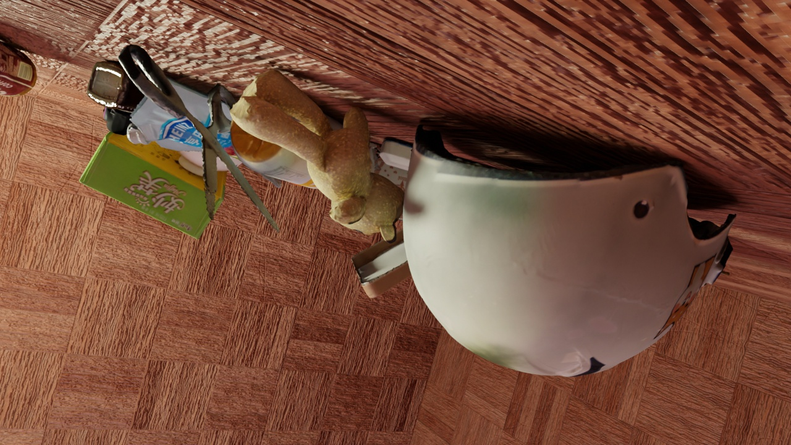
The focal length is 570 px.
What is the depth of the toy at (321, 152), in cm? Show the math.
Edge pixels: (257, 76), (400, 216)
Actual size: about 14.4 cm
Apparent size = sqrt((400 - 257)^2 + (216 - 76)^2) = 200 px
Depth = focal length * actual size / apparent size = 570 * 14.4 / 200 = 41.0 cm
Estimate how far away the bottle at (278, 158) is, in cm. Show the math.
Edge pixels: (232, 141), (315, 188)
Actual size: about 8.7 cm
Apparent size = sqrt((315 - 232)^2 + (188 - 141)^2) = 95 px
Depth = focal length * actual size / apparent size = 570 * 8.7 / 95 = 52.2 cm
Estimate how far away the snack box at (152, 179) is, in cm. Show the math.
Edge pixels: (88, 163), (209, 221)
Actual size: about 18.7 cm
Apparent size = sqrt((209 - 88)^2 + (221 - 163)^2) = 134 px
Depth = focal length * actual size / apparent size = 570 * 18.7 / 134 = 79.5 cm
